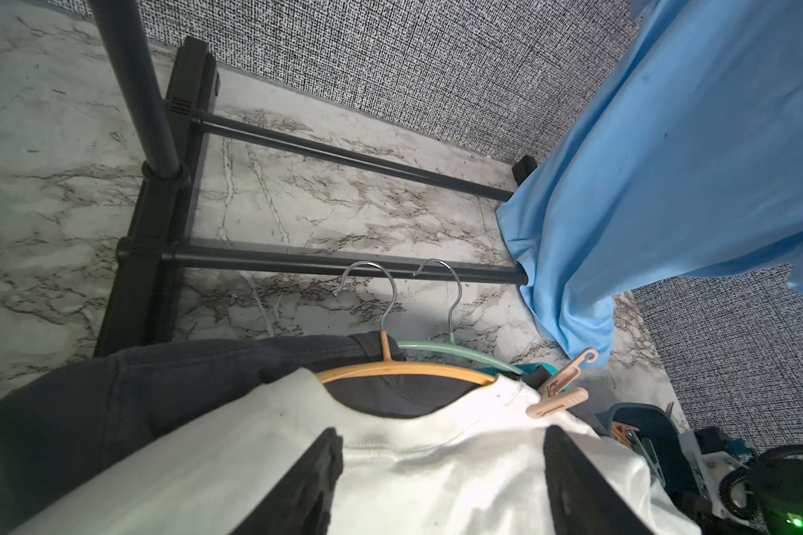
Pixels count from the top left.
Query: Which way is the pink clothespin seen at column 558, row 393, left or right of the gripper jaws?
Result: Right
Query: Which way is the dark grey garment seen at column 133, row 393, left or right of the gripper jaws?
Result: Left
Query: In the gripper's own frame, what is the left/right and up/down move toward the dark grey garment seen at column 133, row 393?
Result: 14.3 centimetres left / 2.5 centimetres down
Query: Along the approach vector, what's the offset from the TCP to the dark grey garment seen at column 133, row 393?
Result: 4.1 centimetres
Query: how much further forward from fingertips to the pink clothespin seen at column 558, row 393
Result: 12.6 centimetres
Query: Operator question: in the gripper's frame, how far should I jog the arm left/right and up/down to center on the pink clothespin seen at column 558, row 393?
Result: 10.6 centimetres right / 11.9 centimetres down
